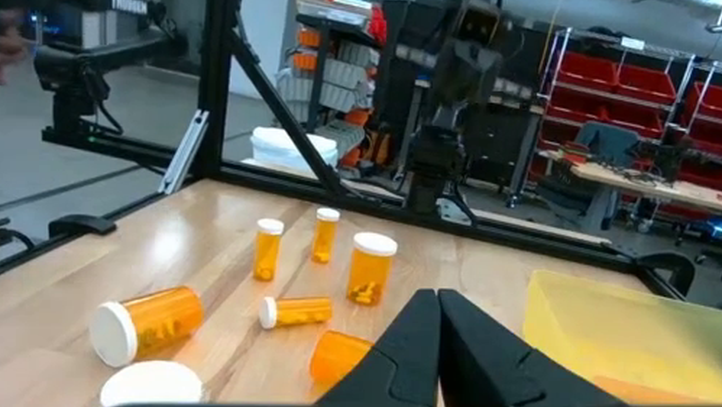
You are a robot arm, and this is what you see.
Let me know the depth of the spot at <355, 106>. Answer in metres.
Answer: Its depth is about 2.85m.
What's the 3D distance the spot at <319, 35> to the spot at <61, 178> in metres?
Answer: Around 1.79m.
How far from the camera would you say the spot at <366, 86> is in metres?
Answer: Around 3.02m.
